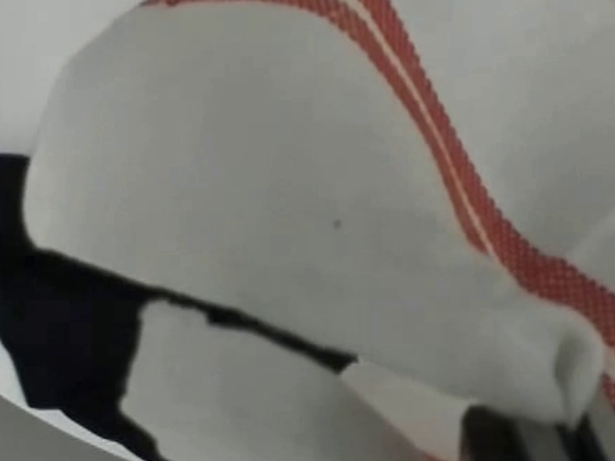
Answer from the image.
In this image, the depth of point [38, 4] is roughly 67.6 cm.
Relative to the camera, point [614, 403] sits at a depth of 16.3 cm.
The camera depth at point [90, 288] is 73.6 cm.
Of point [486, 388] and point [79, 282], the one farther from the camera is point [79, 282].
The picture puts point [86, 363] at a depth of 76.6 cm.
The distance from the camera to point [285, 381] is 17.4 cm.
